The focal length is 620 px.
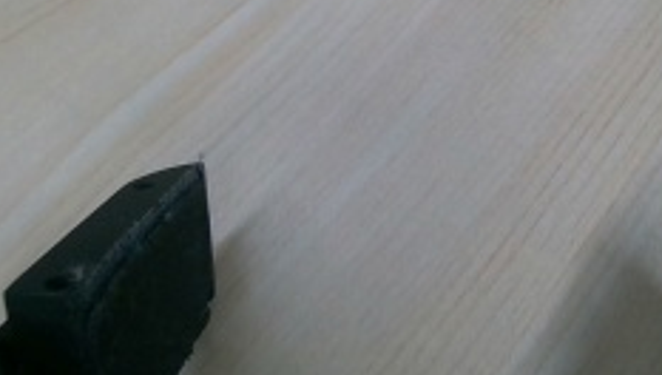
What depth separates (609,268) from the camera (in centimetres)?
10.4

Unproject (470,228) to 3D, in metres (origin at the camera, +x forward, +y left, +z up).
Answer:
(0.108, -0.025, -0.007)

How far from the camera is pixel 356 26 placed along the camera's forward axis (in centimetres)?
12.7

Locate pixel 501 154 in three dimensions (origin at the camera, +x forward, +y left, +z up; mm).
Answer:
(113, -32, 6)

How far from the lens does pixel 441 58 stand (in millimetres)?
122

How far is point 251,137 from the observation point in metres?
0.118

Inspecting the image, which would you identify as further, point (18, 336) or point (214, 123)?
point (214, 123)

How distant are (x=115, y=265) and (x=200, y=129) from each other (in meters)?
0.054

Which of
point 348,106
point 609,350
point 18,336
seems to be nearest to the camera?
point 18,336

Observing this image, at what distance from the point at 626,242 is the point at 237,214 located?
0.069 metres

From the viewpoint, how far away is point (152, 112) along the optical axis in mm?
122

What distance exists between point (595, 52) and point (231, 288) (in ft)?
0.278

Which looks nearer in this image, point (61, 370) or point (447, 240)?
point (61, 370)

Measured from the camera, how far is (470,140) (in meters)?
0.115

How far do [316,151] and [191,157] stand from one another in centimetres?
2.3

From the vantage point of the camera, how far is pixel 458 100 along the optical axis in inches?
4.66

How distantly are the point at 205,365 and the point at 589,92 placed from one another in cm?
8.7

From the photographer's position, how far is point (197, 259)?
0.086 meters

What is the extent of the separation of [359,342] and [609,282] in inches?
1.74

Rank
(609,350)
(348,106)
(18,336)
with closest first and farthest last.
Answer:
(18,336), (609,350), (348,106)

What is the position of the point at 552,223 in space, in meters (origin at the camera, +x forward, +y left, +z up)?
(0.107, -0.040, -0.006)

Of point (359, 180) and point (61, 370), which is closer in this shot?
point (61, 370)

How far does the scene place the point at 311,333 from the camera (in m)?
0.103
